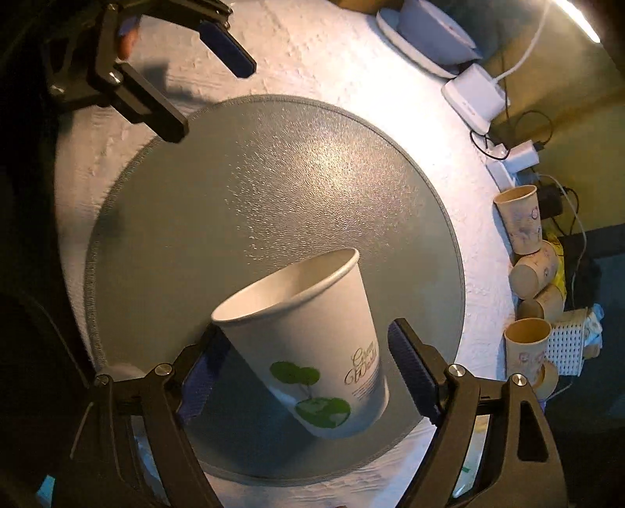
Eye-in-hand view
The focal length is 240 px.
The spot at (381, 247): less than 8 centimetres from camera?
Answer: No
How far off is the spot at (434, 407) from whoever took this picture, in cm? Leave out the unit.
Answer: 5.9
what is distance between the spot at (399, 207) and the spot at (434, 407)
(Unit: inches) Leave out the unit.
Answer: 6.4
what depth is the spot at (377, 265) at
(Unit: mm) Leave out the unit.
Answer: 173
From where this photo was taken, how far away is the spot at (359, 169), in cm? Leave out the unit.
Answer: 18.1
